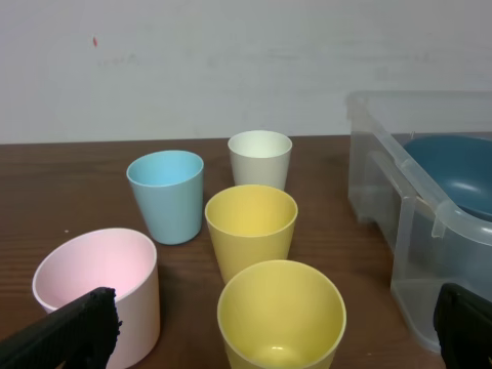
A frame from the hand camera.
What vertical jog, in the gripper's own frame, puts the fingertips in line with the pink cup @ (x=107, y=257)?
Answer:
Down by 9.3 cm
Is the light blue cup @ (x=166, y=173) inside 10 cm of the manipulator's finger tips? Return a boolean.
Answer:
False
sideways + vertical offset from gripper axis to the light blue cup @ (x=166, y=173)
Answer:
Left by 11.3 cm and down by 7.7 cm
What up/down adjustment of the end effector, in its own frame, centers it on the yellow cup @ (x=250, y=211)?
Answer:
Down by 9.1 cm
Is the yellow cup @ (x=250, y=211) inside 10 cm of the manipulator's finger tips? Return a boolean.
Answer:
False
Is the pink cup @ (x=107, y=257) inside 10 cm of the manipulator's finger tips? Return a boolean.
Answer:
False
